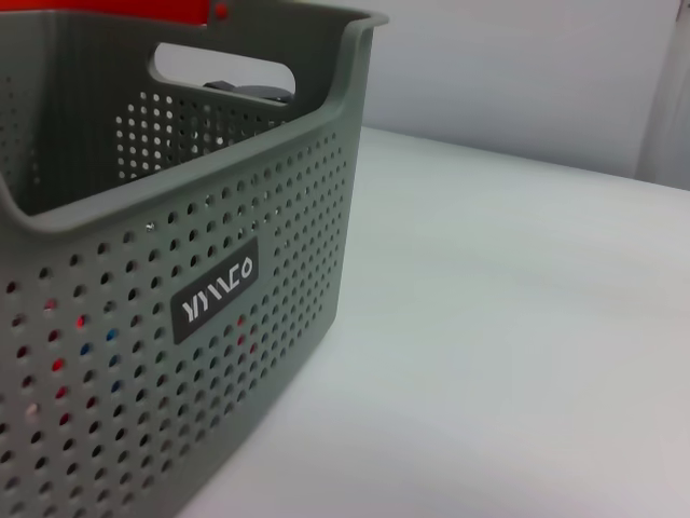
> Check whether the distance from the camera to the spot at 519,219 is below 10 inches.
nope
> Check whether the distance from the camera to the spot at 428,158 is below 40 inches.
yep
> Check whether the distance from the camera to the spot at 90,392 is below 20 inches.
yep
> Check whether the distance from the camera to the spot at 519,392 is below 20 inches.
yep
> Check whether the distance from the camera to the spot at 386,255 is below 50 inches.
yep
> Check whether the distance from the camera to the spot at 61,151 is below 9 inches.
nope
